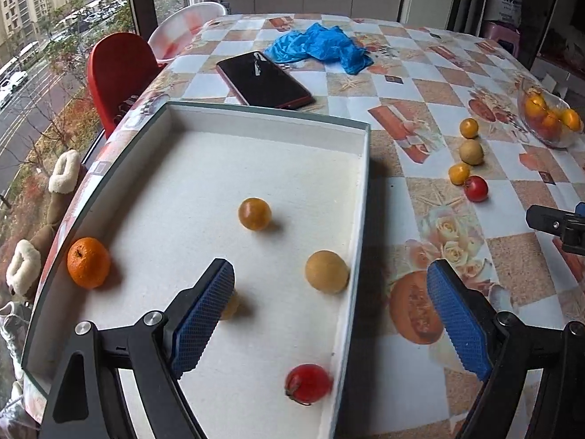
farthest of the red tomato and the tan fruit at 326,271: The tan fruit
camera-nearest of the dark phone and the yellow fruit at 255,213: The yellow fruit
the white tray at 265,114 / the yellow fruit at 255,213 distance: 10 cm
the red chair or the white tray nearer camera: The white tray
